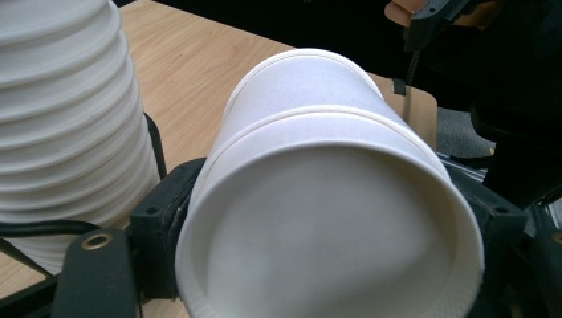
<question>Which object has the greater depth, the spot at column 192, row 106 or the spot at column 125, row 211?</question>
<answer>spot at column 192, row 106</answer>
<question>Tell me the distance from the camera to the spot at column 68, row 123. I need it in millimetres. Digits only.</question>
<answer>106</answer>
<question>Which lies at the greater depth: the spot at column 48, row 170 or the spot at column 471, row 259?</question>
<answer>spot at column 48, row 170</answer>
